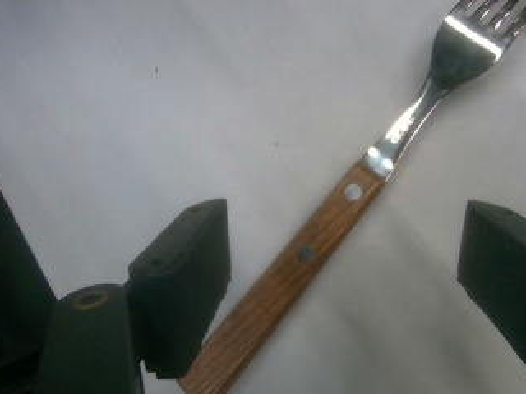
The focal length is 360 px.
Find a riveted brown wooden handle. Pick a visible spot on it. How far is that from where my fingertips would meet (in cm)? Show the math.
Where the fingertips would meet: pixel (340, 217), depth ≈ 11.2 cm
Riveted brown wooden handle: pixel (234, 343), depth ≈ 11.8 cm
Ahead = object depth − fingertip depth = 11.8 − 11.2 = 0.6 cm
Right of the fingertips ≈ -3.5 cm
Down from the fingertips ≈ 4.2 cm
Straight-line distance = √(ahead² + right² + down²) = √(0.6² + (-3.5)² + 4.2²) = 5.5 cm
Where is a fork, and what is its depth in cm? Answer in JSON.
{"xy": [480, 28], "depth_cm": 12.5}
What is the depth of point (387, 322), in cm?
12.5
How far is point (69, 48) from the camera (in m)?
0.159
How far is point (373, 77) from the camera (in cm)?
14.3
